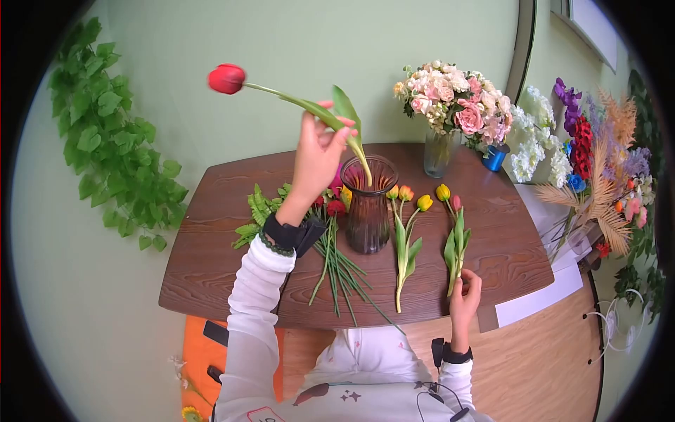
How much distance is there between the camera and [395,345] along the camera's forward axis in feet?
1.57

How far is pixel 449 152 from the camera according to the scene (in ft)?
1.75

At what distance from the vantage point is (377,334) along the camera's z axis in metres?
0.50

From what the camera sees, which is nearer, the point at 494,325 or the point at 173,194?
the point at 173,194

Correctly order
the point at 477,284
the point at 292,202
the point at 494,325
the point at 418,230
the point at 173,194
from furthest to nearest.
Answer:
1. the point at 494,325
2. the point at 173,194
3. the point at 418,230
4. the point at 477,284
5. the point at 292,202

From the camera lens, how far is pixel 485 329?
87.2cm

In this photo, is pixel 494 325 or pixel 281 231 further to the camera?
pixel 494 325

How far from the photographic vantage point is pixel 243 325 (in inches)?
10.42

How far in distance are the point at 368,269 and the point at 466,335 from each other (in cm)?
26.7

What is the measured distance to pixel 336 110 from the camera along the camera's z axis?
0.31 m

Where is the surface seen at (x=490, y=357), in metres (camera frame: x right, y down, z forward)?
(0.854, 0.781, 0.831)

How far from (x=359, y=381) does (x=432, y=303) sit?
0.25 metres

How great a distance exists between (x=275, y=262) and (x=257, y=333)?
111mm

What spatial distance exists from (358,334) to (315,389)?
27.3 cm

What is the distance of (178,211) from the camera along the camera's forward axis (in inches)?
26.10

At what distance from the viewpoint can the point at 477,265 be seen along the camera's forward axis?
1.469 feet

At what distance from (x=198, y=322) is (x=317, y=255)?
2.442ft

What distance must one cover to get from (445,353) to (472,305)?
125mm

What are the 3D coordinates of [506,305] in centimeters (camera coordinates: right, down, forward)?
(82.7, 42.2, 78.3)

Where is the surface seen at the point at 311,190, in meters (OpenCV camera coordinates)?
(-0.038, -0.039, 0.273)

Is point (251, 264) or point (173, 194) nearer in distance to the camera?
point (251, 264)

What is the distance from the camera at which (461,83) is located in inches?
12.69

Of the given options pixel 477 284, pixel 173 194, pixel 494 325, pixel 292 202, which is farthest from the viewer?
pixel 494 325
